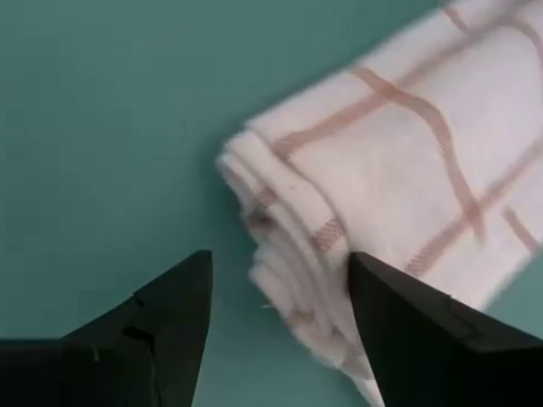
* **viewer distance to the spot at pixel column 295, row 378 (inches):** 6
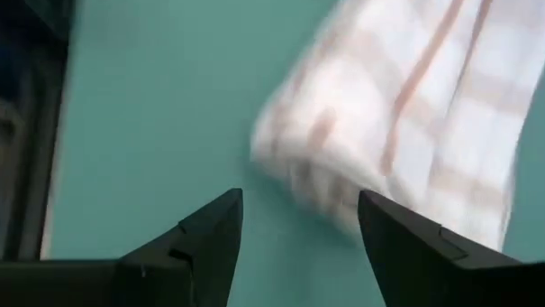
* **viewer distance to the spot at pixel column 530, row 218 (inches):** 7
